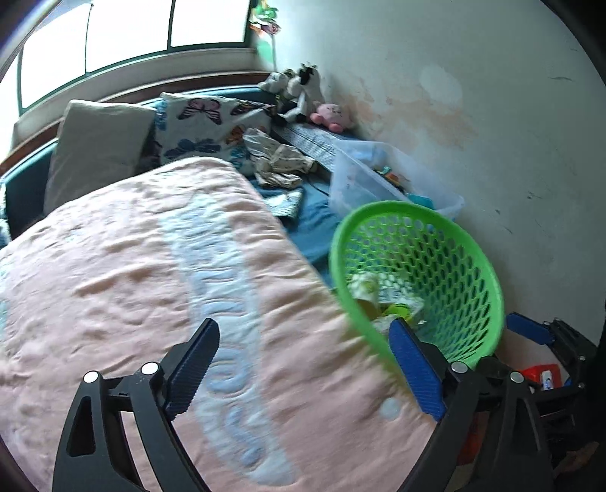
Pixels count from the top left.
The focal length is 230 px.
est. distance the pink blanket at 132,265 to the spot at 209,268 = 10.8cm
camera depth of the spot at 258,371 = 19.3cm
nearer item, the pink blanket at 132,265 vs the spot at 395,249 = The pink blanket at 132,265
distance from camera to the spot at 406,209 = 34.5cm
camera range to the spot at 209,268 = 26.1cm
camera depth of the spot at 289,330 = 22.4cm
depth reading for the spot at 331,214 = 84.7cm
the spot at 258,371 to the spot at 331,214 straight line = 72.1cm
